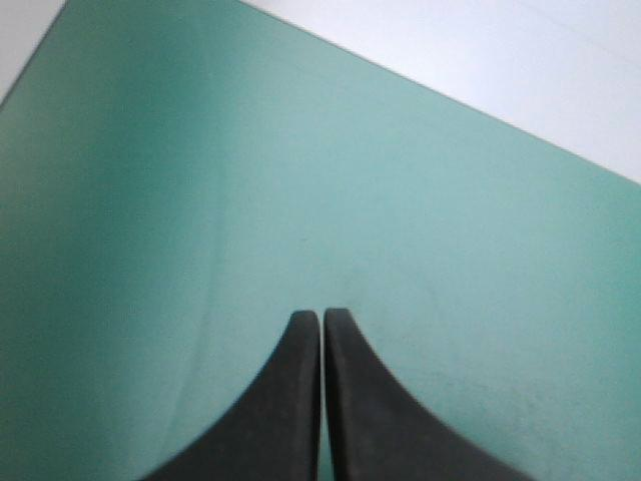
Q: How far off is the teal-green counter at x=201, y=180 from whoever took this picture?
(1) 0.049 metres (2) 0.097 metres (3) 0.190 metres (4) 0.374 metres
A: 4
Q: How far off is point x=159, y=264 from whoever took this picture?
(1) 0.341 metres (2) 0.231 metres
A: 1
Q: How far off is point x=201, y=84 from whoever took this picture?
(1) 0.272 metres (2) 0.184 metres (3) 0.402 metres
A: 3
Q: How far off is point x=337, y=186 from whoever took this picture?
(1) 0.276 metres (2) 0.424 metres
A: 2
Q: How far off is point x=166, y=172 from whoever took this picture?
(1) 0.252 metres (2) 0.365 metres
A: 2
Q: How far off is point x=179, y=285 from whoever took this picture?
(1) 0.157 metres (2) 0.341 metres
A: 2
